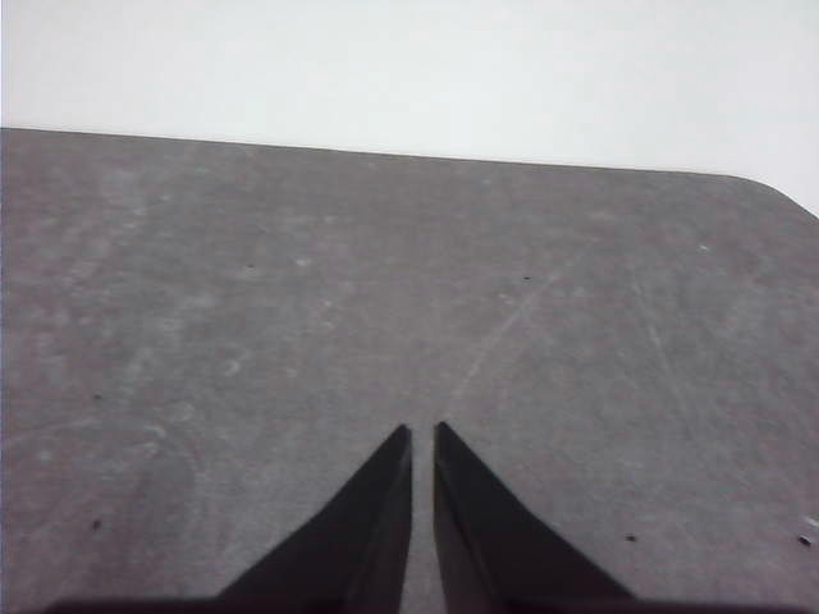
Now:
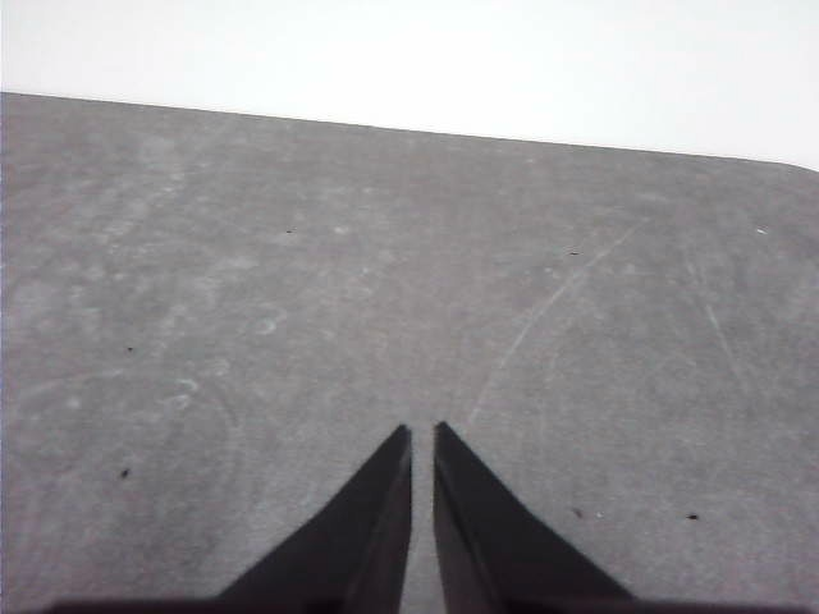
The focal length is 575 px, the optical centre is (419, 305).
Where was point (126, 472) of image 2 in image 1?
[97, 524]
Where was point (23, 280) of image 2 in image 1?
out of view
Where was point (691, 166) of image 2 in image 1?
[641, 182]
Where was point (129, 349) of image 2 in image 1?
[97, 397]
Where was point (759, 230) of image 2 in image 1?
[702, 247]
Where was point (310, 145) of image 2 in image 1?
[272, 172]
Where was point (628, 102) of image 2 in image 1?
[580, 123]
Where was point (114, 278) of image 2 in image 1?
[80, 323]
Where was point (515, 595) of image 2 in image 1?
on the gripper
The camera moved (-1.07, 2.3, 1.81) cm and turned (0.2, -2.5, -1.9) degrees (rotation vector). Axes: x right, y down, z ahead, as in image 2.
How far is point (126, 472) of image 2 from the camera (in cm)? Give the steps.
In image 1: (97, 524)
Lens distortion: small
Corrected for the turn = (97, 524) rotated by (-0.2, 2.5, 1.9) degrees = (122, 511)
Shift in y = 511 - 472 = 39 px
Pixels from centre = 511 - 305 = 206 px
Depth = (focal length · move down - pixels from centre · move ahead) / shift = (575 · 2.3 - 206 · 1.81) / 39 = (1322.5 - 372.86) / 39 = 949.64 / 39 = 24.3 cm
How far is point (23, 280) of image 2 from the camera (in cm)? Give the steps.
In image 1: out of view, so can't triangulate
Depth by eye ≈ 35.5 cm
